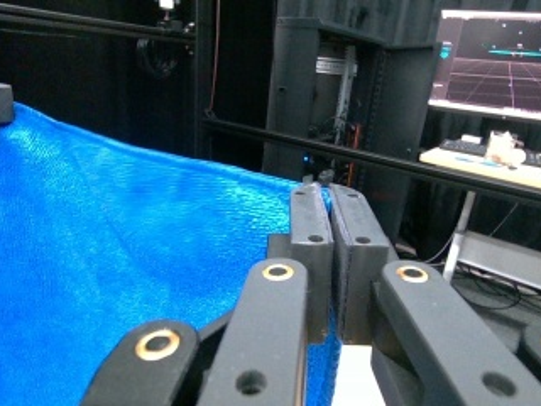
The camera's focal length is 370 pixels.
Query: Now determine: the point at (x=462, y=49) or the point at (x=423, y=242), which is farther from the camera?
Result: the point at (x=423, y=242)
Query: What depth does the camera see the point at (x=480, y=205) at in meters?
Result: 1.68 m
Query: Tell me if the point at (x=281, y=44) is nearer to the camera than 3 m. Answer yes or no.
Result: yes
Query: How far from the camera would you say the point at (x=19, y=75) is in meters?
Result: 1.08 m
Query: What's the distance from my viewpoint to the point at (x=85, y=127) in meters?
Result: 1.27 m
